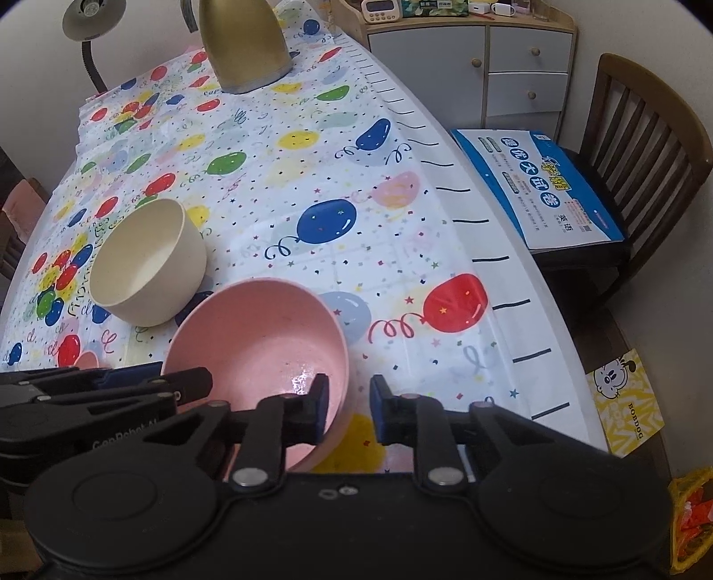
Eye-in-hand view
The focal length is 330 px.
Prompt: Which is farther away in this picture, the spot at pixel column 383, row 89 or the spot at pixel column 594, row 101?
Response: the spot at pixel column 594, row 101

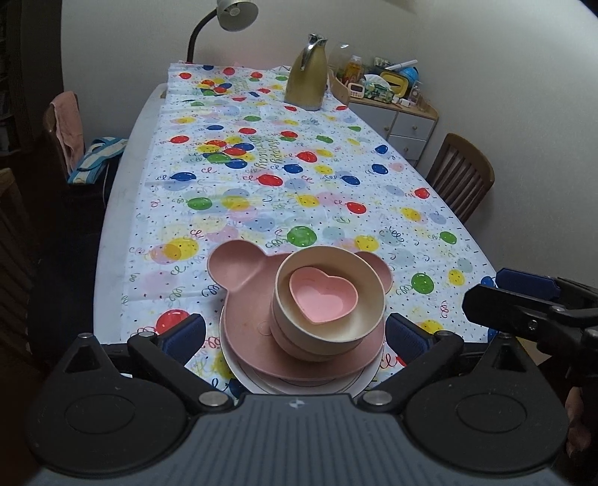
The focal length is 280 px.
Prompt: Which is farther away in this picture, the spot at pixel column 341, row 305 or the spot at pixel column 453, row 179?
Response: the spot at pixel column 453, row 179

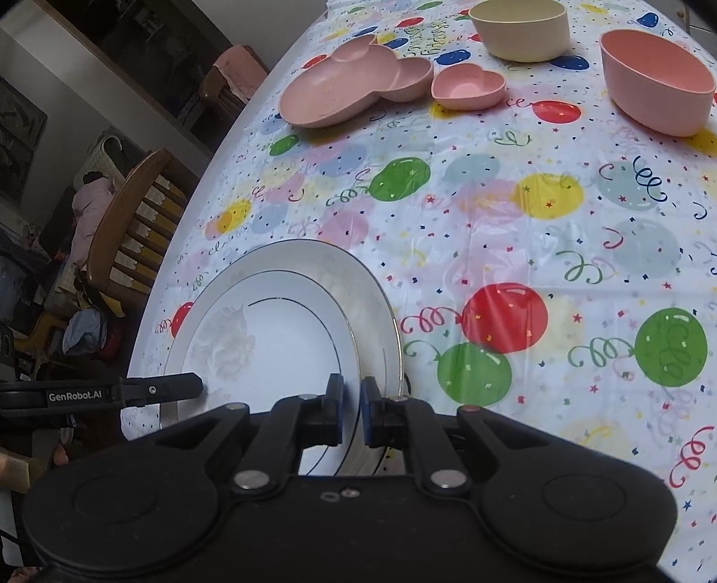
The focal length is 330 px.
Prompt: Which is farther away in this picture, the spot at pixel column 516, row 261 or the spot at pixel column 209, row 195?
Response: the spot at pixel column 209, row 195

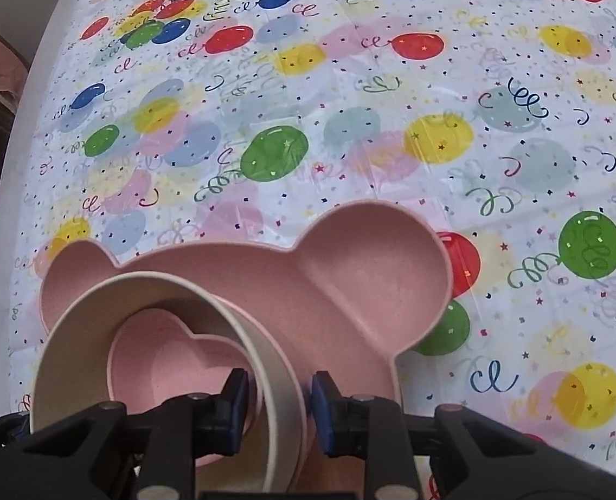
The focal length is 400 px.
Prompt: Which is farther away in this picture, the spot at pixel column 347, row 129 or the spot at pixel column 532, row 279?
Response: the spot at pixel column 347, row 129

